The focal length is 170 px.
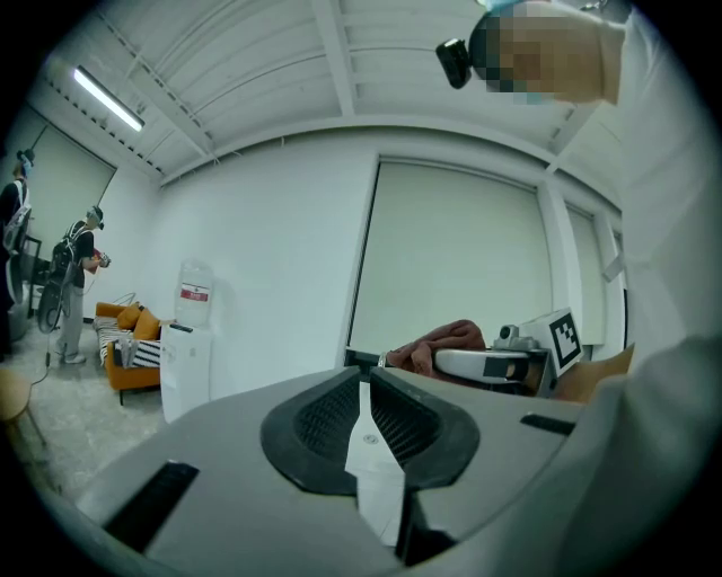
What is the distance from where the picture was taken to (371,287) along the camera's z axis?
43.99 inches

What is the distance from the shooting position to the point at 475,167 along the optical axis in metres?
1.13

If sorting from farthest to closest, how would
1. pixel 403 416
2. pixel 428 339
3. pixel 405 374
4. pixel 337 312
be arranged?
1. pixel 337 312
2. pixel 428 339
3. pixel 405 374
4. pixel 403 416

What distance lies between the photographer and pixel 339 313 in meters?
0.94

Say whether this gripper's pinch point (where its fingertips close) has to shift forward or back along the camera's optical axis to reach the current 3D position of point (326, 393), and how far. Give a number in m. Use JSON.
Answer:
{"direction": "back", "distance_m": 0.038}

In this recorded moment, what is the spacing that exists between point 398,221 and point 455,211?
0.45 meters

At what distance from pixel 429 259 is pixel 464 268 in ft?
0.81

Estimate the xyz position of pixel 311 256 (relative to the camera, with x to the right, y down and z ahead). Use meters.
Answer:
(-0.326, -0.197, 1.044)

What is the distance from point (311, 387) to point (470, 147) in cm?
184.2

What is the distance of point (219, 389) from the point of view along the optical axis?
94.8 centimetres

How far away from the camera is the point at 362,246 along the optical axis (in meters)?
1.17

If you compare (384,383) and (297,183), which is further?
(297,183)

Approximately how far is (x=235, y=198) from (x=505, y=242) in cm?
235.6

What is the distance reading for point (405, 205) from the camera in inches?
47.47

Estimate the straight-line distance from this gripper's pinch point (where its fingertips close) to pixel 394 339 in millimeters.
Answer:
966

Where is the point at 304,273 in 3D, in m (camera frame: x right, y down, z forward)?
(-0.369, -0.088, 1.024)

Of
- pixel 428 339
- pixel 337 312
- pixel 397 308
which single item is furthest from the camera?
pixel 397 308

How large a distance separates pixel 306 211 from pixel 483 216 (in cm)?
133.3

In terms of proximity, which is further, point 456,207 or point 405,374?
point 456,207

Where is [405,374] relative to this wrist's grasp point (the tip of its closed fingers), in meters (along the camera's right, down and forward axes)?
(0.017, 0.000, -0.015)

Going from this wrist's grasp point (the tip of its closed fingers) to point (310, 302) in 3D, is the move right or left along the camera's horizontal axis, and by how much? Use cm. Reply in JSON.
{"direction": "left", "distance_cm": 31.8}

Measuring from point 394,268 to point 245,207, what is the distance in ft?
4.50

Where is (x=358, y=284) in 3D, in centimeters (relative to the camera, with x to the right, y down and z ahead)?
(-3.5, -1.9, 113.4)

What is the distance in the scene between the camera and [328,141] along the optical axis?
4.241 ft

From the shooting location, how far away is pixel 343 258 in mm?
1012

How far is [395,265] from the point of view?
1.12 m
